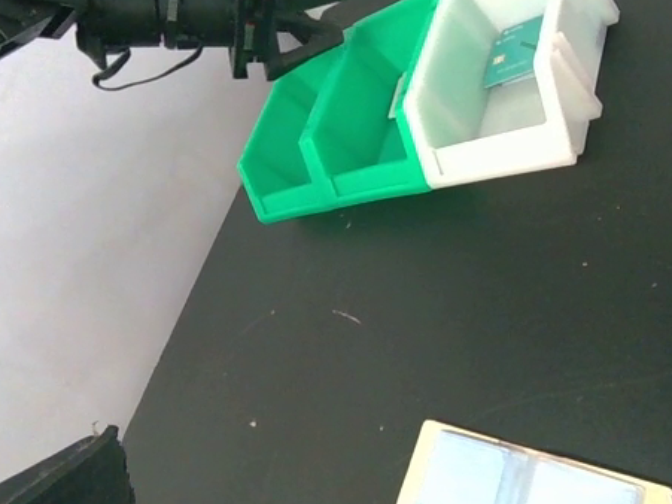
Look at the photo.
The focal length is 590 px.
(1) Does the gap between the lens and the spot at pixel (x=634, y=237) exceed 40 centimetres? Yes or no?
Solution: No
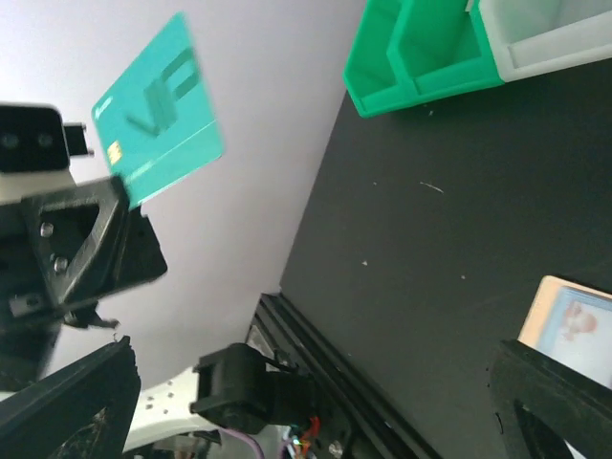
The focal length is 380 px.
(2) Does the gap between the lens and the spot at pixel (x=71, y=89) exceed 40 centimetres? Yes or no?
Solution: Yes
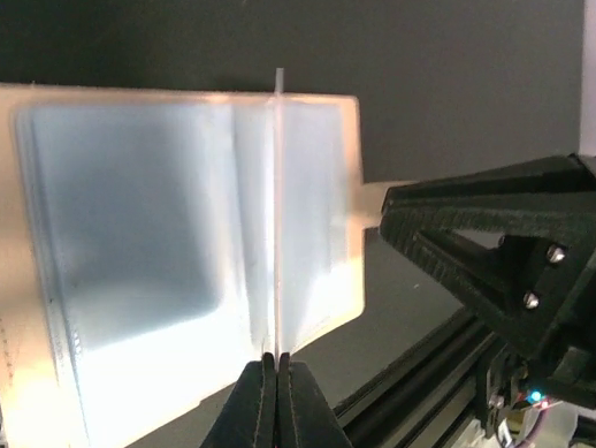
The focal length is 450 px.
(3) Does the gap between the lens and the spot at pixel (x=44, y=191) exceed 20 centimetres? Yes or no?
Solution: No
